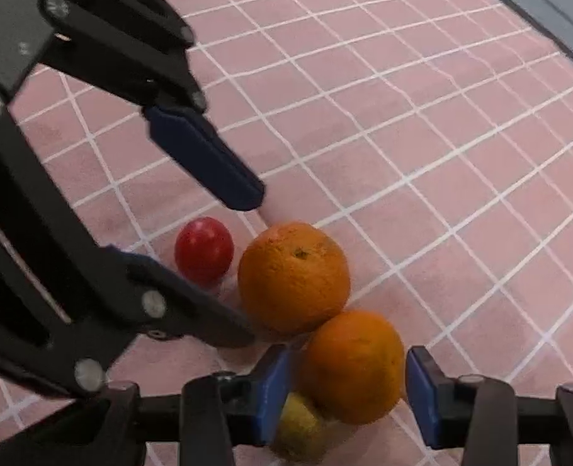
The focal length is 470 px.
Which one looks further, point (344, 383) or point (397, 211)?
point (397, 211)

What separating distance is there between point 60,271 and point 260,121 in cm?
18.7

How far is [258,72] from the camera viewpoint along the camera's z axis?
0.288 meters

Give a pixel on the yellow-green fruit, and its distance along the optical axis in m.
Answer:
(301, 428), 0.162 m

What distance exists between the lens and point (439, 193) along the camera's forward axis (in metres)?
0.255

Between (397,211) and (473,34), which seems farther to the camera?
(473,34)

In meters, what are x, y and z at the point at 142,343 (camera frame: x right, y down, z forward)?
(-0.063, 0.047, 0.194)

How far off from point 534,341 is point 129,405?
20.2 cm

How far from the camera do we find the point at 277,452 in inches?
6.54

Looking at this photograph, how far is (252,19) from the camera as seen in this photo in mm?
319

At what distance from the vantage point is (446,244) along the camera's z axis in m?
0.238

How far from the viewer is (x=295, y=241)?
0.188 metres

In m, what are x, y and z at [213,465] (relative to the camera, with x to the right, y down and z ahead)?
(-0.013, 0.037, 0.069)

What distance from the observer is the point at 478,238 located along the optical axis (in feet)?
0.798

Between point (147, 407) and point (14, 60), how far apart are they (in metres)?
0.085

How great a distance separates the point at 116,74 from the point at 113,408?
0.098 meters

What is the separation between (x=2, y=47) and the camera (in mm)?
90

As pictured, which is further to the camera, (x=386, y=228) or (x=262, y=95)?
(x=262, y=95)
